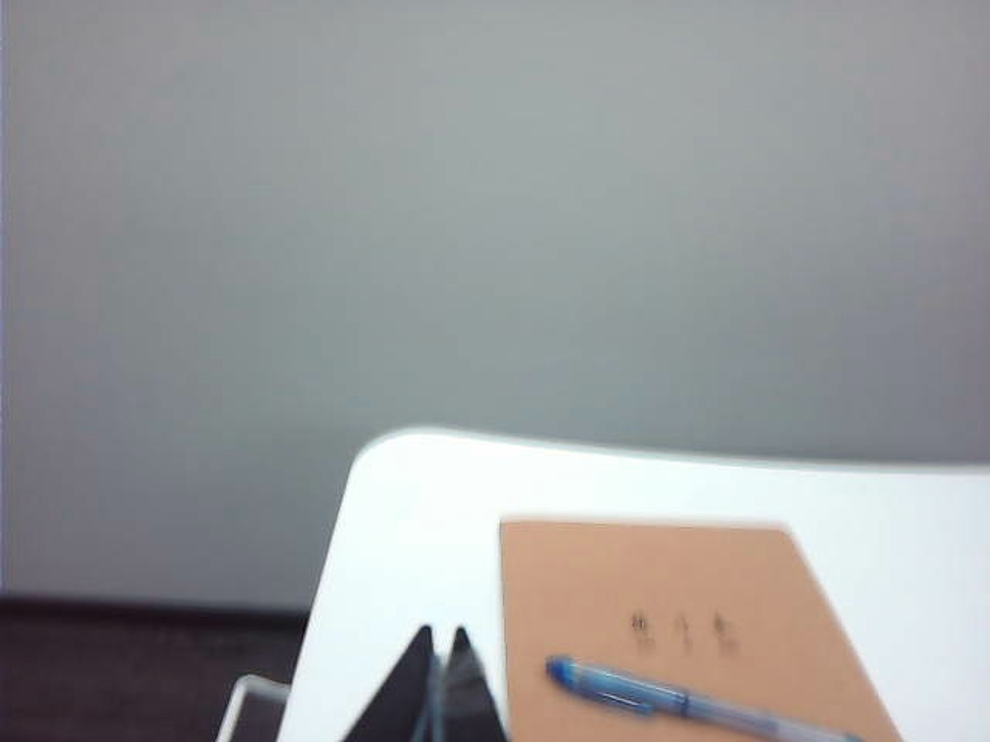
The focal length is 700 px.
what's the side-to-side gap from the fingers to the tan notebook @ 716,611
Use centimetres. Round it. Right: 12 cm.
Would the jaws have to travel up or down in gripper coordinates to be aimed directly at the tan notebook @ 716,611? Down.
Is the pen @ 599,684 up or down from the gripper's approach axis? Down.
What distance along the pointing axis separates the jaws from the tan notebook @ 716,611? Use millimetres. Approx. 207 mm.
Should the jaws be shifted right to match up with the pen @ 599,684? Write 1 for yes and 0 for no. 1
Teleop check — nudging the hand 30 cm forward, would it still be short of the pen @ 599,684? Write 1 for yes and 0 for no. 0
